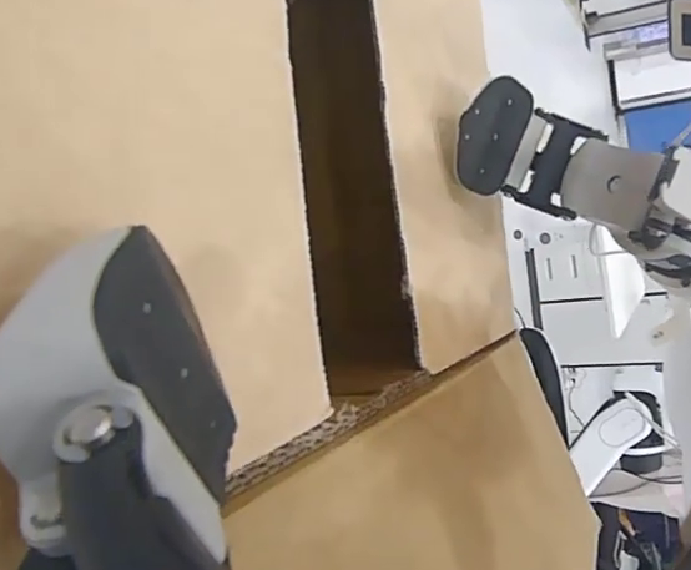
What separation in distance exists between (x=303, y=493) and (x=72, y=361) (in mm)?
80

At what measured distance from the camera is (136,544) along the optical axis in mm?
72

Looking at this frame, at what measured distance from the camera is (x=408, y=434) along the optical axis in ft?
0.645

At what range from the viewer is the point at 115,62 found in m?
0.124

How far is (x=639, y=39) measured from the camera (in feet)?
17.048

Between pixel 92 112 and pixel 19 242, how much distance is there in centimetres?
3.0

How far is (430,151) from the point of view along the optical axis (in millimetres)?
269

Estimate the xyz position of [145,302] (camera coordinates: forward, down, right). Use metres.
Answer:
(0.104, 0.003, -0.033)

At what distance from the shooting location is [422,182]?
256 millimetres

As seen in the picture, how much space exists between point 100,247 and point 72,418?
0.104ft

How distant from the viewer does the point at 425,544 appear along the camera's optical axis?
7.06 inches

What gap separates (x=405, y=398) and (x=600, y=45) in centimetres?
634.3

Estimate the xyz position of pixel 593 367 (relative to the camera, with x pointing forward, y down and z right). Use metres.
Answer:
(2.793, 0.408, 1.202)

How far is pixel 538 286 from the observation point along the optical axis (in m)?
2.992

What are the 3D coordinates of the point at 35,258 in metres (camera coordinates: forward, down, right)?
(0.109, -0.005, -0.052)

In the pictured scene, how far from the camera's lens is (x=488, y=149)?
286 mm
